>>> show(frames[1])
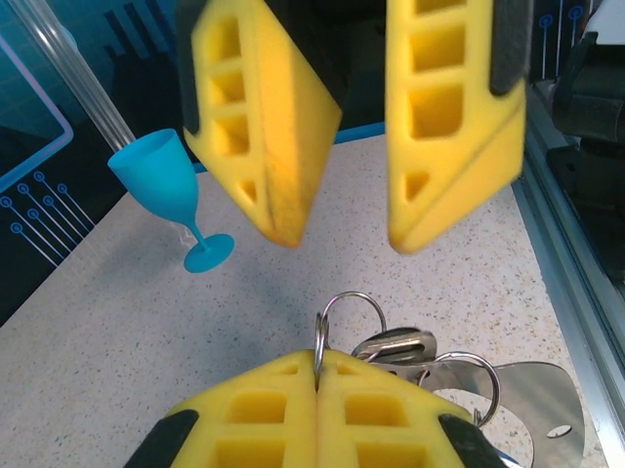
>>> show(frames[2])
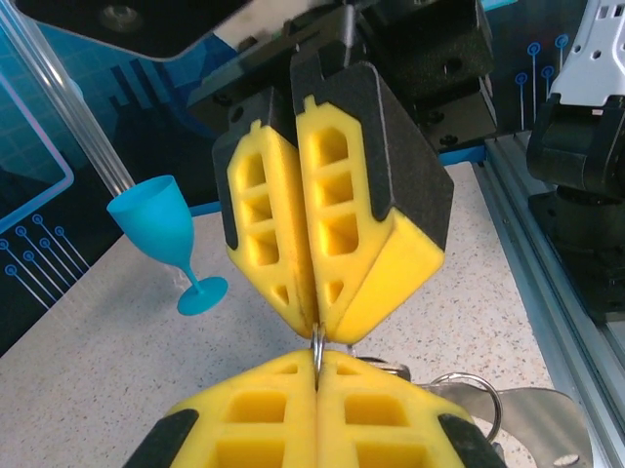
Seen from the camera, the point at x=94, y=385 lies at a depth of 44.3 centimetres.
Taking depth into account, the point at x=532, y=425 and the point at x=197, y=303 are 40.0 centimetres apart.
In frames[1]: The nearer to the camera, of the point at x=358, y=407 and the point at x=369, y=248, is the point at x=358, y=407.
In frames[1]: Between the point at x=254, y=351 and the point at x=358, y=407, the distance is 31.3 centimetres.
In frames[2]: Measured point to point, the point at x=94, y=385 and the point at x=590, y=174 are 54.5 centimetres apart.
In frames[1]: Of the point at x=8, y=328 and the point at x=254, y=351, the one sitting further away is the point at x=8, y=328.
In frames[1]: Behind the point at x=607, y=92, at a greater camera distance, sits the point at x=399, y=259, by 11.8 centimetres.
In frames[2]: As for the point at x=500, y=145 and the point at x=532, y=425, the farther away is the point at x=500, y=145.
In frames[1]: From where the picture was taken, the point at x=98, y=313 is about 49.9 centimetres away.
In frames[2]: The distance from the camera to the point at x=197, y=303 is 51.0 centimetres.
